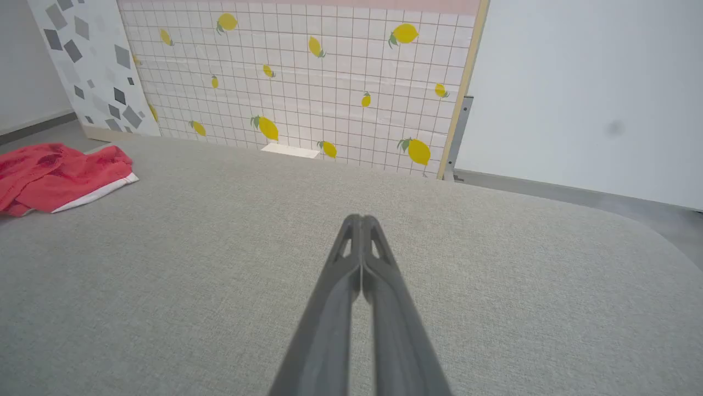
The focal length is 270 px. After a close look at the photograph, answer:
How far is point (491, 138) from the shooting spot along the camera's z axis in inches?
39.57

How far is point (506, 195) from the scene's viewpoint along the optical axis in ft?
1.445

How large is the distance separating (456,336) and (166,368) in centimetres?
23.9

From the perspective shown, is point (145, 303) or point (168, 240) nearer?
point (145, 303)

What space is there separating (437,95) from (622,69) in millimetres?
565

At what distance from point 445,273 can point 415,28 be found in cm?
73.6

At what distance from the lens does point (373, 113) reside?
92.0 centimetres

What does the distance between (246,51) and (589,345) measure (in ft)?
3.584

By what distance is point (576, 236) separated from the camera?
0.361 m

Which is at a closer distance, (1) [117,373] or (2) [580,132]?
(1) [117,373]

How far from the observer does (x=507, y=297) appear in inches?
10.56

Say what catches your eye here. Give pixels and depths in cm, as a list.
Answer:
- garment (61, 176): 37.6 cm

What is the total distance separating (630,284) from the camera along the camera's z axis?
29.7 cm

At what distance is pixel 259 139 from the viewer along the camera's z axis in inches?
43.42

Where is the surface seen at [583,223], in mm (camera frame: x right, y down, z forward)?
(338, 39, 392)

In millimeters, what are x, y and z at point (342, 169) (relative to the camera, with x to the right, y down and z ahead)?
(-17, -48, 483)

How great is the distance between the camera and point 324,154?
1.045 m

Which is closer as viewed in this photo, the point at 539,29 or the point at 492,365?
the point at 492,365
